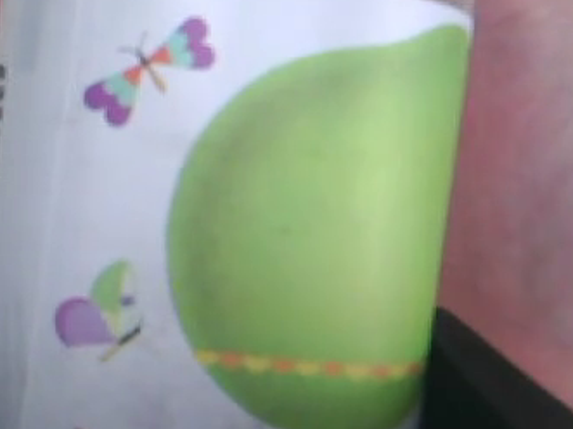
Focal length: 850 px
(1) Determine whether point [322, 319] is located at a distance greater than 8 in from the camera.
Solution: No
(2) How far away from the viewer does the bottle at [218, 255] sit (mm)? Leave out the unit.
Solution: 85
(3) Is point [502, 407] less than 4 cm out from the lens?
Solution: No
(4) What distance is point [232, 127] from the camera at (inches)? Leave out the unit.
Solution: 3.3
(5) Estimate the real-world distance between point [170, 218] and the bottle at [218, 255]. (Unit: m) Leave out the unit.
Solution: 0.006
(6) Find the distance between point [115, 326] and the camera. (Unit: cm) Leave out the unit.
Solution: 8.5
